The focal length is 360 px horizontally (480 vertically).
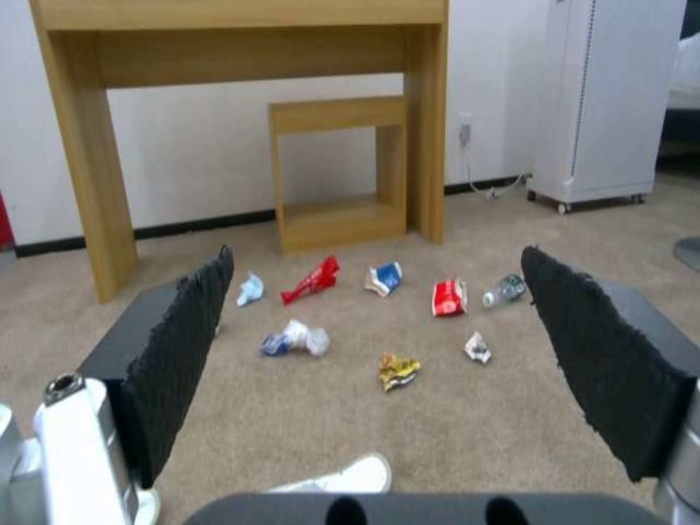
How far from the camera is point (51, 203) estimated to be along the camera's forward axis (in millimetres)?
1652

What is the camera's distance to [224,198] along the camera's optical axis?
6.132 ft

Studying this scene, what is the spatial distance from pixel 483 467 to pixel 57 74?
4.590 ft

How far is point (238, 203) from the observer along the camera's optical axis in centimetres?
189.1

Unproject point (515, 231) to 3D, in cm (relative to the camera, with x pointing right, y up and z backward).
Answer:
(76.8, 9.9, -162.8)

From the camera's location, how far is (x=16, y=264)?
1589 mm

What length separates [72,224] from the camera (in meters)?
1.693

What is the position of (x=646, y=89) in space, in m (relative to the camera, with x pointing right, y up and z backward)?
(1.427, 0.618, -1.676)

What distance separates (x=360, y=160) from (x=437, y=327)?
3.817 feet

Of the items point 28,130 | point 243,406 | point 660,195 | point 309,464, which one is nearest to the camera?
point 309,464

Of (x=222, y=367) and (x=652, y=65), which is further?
(x=652, y=65)

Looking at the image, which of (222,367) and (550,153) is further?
(550,153)

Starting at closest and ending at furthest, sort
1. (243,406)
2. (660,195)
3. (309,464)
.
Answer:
(309,464) < (243,406) < (660,195)

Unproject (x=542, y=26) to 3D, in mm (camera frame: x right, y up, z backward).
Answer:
(1149, 1054, -2089)

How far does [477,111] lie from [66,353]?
2.150 m

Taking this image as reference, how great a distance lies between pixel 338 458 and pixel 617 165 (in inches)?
73.31

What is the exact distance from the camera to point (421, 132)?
1549 mm

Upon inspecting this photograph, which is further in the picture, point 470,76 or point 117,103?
point 470,76

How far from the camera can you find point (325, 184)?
1.987m

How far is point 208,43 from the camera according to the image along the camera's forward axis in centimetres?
144.8

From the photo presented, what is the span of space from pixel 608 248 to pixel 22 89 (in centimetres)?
255.9

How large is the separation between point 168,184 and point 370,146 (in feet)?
3.588

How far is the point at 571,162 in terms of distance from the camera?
5.593 feet
